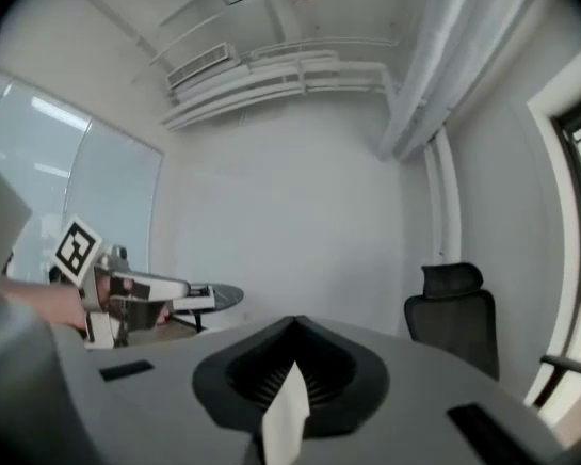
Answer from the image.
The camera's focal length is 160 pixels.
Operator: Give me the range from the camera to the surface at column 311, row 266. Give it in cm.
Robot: 151.0
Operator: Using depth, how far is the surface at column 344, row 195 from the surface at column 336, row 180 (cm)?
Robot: 17.7
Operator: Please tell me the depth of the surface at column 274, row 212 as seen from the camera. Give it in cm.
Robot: 165.5
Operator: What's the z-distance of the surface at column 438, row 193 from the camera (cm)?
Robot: 93.2
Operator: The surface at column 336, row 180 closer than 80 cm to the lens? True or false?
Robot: False.
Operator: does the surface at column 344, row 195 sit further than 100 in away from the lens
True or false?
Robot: False.
